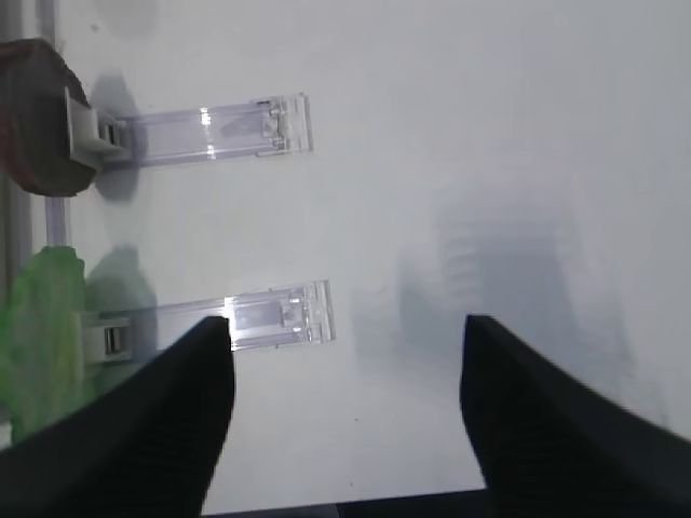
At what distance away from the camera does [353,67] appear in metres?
0.355

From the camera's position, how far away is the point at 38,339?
0.264 m

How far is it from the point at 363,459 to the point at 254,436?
0.228 ft

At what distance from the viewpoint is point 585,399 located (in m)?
0.082

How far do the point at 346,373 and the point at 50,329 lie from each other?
16.8 centimetres

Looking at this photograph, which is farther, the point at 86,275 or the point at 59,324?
the point at 86,275

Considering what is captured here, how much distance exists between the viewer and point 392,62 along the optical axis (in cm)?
35.4

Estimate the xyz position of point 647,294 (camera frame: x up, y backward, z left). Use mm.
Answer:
(-33, -334, -188)

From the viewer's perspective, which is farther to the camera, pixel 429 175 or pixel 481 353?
pixel 429 175

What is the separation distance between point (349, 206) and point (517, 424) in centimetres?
26.4

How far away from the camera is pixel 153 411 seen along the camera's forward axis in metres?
0.078

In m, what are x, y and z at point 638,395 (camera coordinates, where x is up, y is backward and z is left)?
(-0.095, -0.328, -0.179)

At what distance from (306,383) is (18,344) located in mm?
159

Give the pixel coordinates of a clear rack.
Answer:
(276, 315)

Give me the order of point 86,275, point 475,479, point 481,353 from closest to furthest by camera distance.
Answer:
point 481,353
point 475,479
point 86,275

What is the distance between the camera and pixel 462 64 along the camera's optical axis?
13.88 inches

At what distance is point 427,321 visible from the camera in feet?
1.104

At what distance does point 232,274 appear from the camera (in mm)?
344
